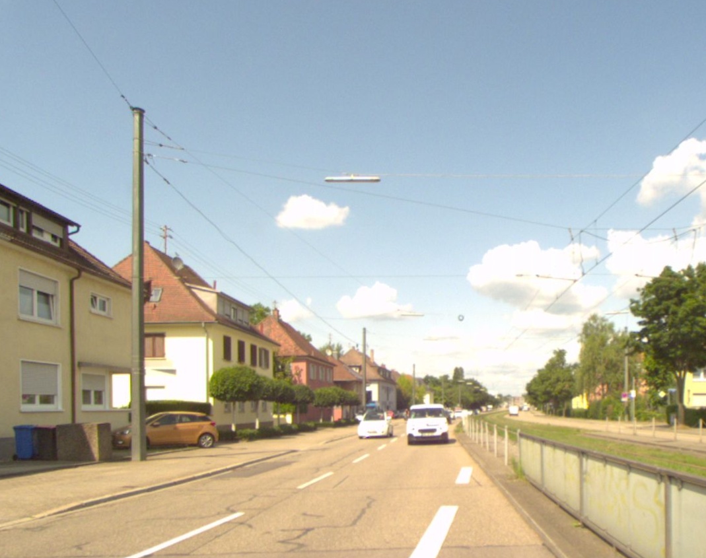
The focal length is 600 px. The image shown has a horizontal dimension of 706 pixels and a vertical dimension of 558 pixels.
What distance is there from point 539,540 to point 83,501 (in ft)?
29.5

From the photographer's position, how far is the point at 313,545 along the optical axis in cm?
711

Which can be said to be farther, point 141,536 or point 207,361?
point 207,361

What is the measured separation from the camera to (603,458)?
19992 mm

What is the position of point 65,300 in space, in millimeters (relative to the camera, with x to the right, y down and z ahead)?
(-9968, 961, 22911)

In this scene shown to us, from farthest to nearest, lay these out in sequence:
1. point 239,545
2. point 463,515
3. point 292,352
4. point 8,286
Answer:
point 292,352 → point 8,286 → point 463,515 → point 239,545

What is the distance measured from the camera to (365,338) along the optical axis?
227 feet

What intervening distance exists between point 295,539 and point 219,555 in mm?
1058

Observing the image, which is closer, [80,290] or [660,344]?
[80,290]

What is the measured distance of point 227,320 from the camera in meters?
39.7

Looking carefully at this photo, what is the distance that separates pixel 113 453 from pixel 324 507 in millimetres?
14928

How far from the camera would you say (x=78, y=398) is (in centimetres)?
2260

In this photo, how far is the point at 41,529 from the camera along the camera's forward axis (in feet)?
30.8

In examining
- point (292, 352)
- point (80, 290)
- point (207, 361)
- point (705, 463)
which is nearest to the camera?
point (705, 463)

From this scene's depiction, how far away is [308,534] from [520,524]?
2.96 m

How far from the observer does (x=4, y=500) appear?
11838mm

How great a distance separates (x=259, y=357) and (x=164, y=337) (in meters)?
8.44

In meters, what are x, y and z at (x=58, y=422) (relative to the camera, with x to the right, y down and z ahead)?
(-9.96, 5.02, 21.27)

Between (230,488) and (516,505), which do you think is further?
(230,488)

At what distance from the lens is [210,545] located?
7558mm

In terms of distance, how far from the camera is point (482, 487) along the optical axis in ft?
40.8

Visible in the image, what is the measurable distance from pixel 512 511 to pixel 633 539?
4.41m

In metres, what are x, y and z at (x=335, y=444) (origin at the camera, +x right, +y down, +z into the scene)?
(-0.79, 8.19, 29.19)
